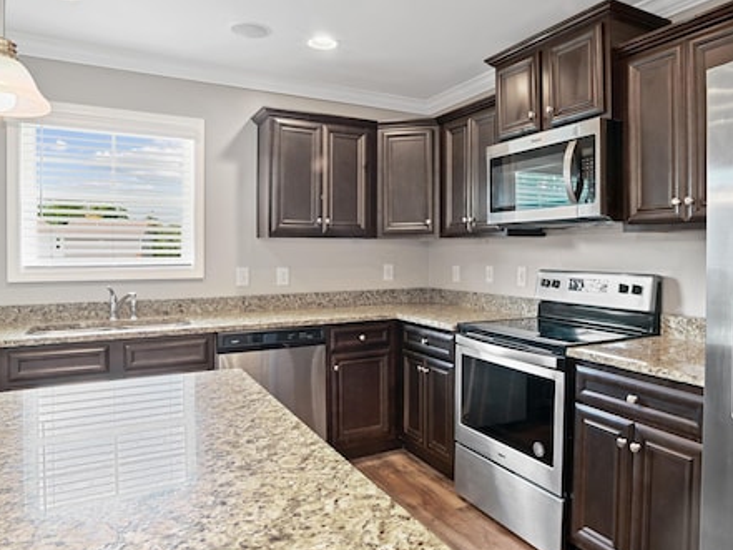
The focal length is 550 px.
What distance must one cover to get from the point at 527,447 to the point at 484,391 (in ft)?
1.29

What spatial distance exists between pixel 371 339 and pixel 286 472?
250 cm

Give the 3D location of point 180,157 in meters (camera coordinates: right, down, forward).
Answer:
(-1.19, -0.76, 3.72)

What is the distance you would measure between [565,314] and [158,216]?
2.59 meters

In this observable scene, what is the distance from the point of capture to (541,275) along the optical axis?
3190 millimetres

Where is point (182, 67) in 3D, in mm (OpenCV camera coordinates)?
(-1152, -1317, 3625)

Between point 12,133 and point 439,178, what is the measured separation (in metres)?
2.49

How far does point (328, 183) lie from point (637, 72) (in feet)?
6.70

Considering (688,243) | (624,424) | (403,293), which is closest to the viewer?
(624,424)

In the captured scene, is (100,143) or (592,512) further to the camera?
(100,143)

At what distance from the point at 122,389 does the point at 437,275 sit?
9.67 feet

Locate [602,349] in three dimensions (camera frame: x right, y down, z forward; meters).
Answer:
(0.95, 0.30, 2.13)

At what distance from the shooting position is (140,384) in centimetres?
176

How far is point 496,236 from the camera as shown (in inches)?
140

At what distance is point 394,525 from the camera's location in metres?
0.82

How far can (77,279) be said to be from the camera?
3454 millimetres

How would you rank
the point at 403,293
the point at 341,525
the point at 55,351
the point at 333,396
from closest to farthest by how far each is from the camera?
1. the point at 341,525
2. the point at 55,351
3. the point at 333,396
4. the point at 403,293

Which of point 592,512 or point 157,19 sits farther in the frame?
point 157,19

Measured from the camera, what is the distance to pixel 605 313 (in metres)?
2.77

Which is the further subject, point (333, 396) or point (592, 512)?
point (333, 396)

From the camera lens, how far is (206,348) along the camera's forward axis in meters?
3.14

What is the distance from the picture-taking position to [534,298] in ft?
10.9

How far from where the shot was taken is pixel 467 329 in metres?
2.90
